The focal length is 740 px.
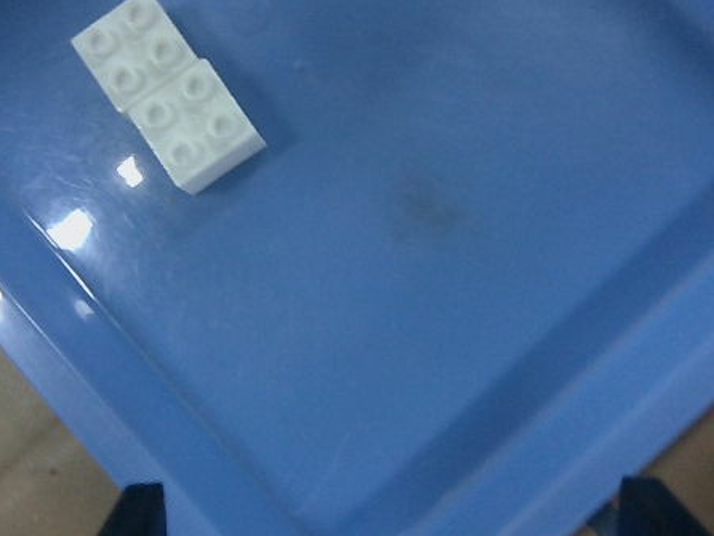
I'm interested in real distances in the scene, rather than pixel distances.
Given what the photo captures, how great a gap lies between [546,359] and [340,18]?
13.7 centimetres

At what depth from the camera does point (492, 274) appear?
252mm

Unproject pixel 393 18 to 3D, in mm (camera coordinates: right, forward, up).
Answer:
(13, 258, 88)

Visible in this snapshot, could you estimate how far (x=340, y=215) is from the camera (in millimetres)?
256

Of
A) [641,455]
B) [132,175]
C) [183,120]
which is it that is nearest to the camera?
[641,455]

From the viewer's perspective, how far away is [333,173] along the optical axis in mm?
257

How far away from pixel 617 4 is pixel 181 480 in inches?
8.41

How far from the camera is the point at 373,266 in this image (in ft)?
0.836

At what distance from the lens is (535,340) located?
0.824 feet

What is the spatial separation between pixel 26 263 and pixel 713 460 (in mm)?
237

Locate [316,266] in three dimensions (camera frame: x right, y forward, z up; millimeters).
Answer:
(-14, 256, 1)

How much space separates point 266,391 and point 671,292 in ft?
0.454

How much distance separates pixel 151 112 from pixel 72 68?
48mm

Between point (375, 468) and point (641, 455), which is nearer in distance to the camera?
point (641, 455)

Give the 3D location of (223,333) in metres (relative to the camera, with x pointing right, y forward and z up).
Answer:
(-0.046, 0.257, -0.023)

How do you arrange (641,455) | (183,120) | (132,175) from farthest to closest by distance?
(132,175), (183,120), (641,455)

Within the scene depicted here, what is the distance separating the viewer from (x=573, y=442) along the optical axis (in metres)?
0.230

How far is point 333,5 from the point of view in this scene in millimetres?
260

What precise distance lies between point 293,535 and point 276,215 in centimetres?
10.8

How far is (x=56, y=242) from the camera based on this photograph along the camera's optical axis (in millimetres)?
262

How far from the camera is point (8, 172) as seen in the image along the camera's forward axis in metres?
0.265

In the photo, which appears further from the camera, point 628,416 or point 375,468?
point 375,468

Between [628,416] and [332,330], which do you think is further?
[332,330]
